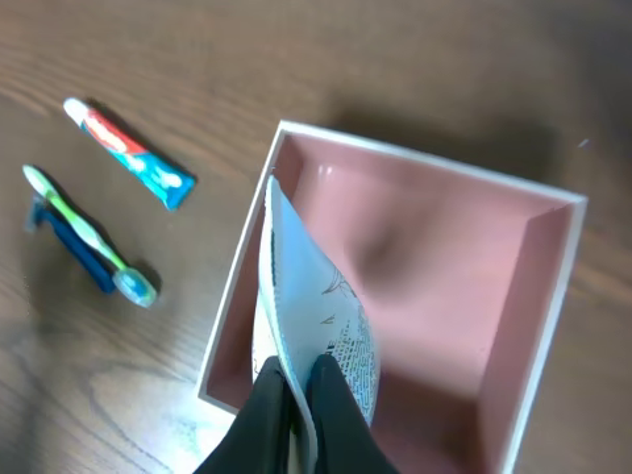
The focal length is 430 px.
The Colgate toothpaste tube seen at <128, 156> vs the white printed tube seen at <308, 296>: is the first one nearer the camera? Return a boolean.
False
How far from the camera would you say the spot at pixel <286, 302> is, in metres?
0.092 m
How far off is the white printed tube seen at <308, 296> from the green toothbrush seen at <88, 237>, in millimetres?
344 mm
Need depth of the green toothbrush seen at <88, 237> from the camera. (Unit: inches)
14.9 in
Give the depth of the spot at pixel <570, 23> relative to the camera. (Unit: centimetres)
35.1 cm
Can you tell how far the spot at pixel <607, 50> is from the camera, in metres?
0.345 m
